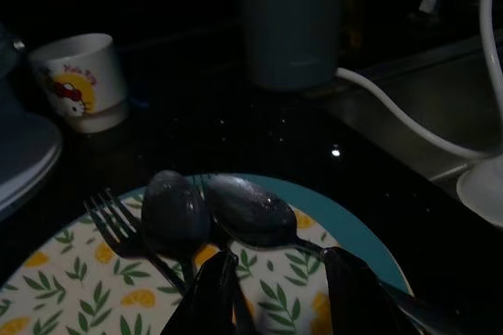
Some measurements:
1. Would a 10 centimeters slot accommodate the small printed cup located at <78, 71> widthwise? Return a boolean.
true
